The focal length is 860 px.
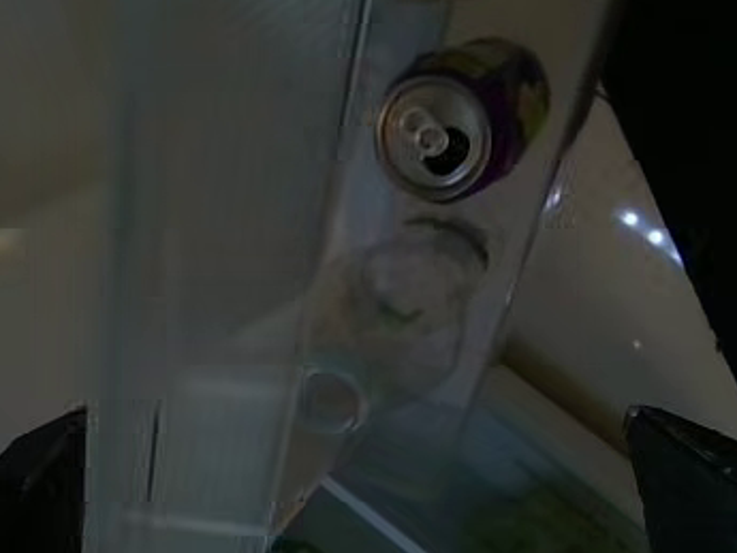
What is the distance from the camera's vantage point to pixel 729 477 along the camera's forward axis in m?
0.09

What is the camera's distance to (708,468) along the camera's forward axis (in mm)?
91

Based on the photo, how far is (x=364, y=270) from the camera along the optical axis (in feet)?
1.32

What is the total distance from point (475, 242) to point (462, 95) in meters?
0.08

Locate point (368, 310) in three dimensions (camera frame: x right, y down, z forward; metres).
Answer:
(0.000, 0.017, 0.415)

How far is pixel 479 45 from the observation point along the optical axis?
0.37 meters

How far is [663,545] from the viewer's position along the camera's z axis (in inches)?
3.98

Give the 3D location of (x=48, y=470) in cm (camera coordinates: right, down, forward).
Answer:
(-3.5, 2.1, 8.9)

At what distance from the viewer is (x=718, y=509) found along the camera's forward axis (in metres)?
0.09

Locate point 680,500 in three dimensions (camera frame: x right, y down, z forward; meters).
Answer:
(0.035, 0.025, 0.097)

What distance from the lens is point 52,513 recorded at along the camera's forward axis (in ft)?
0.29

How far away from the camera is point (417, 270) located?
1.310 ft

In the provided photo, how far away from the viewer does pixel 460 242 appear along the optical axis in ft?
1.29
